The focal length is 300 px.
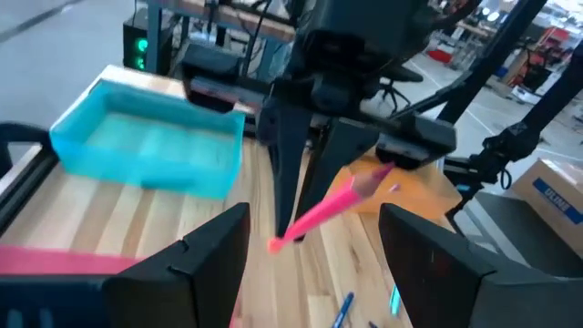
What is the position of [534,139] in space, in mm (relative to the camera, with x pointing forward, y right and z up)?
(775, 639, 72)

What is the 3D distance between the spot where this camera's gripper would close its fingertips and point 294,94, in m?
0.103

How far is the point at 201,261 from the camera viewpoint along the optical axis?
0.064 metres

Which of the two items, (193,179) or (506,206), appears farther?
(506,206)

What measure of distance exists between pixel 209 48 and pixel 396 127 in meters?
0.134

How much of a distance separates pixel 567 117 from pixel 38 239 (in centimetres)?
619.5

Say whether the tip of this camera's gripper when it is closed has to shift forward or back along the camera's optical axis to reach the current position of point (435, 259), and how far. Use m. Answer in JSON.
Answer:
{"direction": "back", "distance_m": 0.036}

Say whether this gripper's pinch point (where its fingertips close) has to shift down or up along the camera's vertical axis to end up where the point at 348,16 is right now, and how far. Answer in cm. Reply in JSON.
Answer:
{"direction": "up", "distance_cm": 9.6}

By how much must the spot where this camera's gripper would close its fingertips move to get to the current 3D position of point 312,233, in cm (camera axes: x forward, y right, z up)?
(37.6, 2.2, -9.1)

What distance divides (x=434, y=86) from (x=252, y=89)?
422.6cm

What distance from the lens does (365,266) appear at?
46.7 cm

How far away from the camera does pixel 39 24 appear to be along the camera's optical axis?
98.21 inches

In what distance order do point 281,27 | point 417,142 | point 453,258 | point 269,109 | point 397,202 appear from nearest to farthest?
1. point 453,258
2. point 269,109
3. point 417,142
4. point 397,202
5. point 281,27

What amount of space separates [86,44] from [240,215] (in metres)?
3.161

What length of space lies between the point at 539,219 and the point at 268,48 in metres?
2.327

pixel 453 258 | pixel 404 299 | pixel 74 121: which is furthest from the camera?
pixel 74 121

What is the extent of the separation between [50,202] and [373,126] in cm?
41.6

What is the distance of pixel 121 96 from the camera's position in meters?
0.542

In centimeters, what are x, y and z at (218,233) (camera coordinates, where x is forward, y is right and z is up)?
(7.8, -2.0, -1.8)

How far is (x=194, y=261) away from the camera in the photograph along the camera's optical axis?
0.064 metres

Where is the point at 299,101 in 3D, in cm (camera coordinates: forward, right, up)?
(19.0, 0.4, 4.2)

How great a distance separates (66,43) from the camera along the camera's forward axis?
2.401 meters

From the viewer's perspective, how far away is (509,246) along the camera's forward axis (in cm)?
181.0

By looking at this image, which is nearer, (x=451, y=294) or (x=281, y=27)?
(x=451, y=294)

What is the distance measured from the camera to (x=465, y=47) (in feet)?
14.359

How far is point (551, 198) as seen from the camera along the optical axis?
221.2 cm

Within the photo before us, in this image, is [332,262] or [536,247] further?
[536,247]
